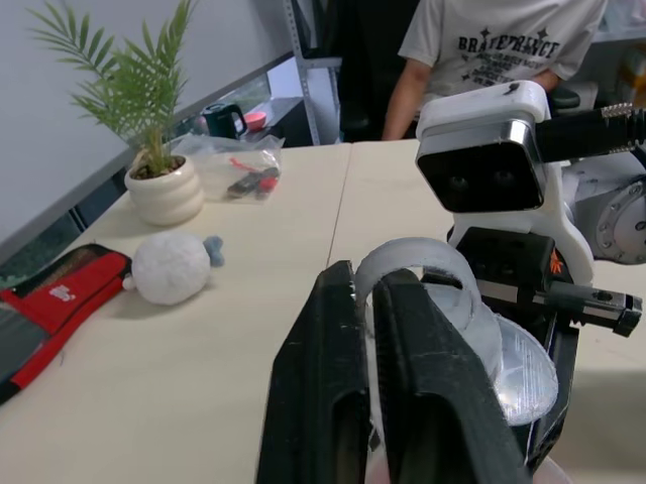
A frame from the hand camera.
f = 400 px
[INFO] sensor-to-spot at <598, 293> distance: 14cm.
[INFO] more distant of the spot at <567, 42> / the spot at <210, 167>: The spot at <567, 42>.
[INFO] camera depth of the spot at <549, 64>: 100cm.
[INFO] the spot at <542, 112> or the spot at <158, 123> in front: The spot at <542, 112>.
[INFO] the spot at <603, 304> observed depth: 14cm.
